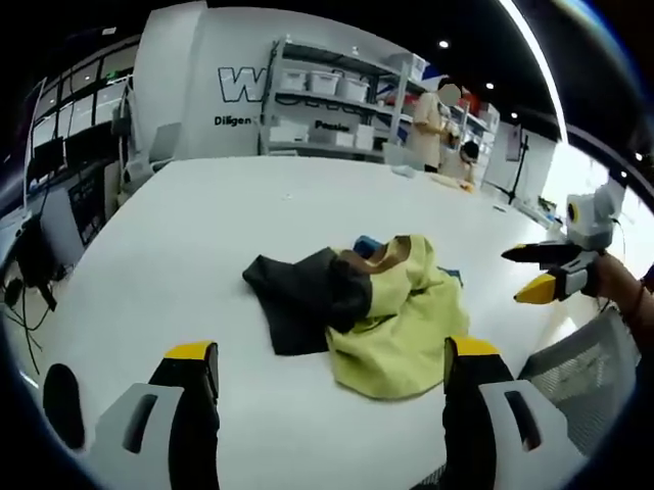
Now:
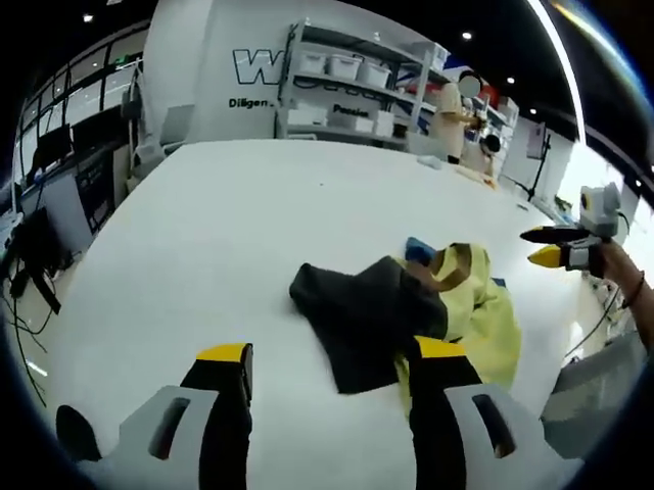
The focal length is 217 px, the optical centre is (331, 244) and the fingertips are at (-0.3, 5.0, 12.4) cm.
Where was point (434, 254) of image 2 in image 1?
[378, 247]
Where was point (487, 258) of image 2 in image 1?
[430, 247]
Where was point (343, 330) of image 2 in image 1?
[284, 305]
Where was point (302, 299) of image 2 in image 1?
[253, 281]
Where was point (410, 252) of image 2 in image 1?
[357, 247]
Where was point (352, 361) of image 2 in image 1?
[290, 330]
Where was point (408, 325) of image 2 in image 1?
[334, 299]
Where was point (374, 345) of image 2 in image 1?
[308, 317]
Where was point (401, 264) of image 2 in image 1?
[336, 252]
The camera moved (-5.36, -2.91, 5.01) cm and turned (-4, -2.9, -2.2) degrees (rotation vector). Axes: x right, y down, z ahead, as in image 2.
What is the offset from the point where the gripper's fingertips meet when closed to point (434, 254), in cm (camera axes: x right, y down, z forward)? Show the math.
Match in image 1: (378, 247)
Lens distortion: too large to triangulate
Depth by eye ≈ 28.4 cm
Right of the camera ≈ 14.6 cm
Down from the camera ≈ 1.4 cm
From the fingertips = (right, down, depth) − fingertips = (14.6, 1.4, 28.4) − (-0.3, 5.0, 12.4) = (14.9, -3.6, 16.0) cm
Between the fingers? no
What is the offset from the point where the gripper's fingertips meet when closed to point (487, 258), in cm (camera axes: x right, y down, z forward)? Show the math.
Match in image 1: (430, 247)
Lens distortion: too large to triangulate
Depth by eye ≈ 24.5 cm
Right of the camera ≈ 21.7 cm
Down from the camera ≈ 1.9 cm
From the fingertips = (right, down, depth) − fingertips = (21.7, 1.9, 24.5) − (-0.3, 5.0, 12.4) = (22.0, -3.1, 12.1) cm
Between the fingers? no
